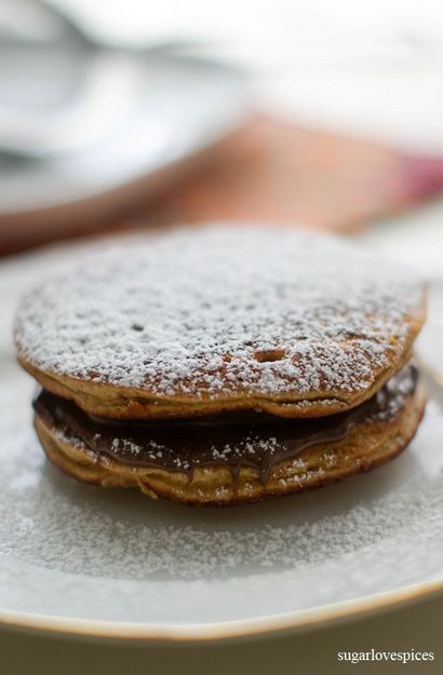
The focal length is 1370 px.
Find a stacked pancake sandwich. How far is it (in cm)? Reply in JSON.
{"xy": [223, 362], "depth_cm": 32.1}
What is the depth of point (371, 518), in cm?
32.5
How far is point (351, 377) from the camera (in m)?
0.32
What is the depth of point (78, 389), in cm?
32.6
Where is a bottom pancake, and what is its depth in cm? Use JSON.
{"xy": [232, 447], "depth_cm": 32.3}
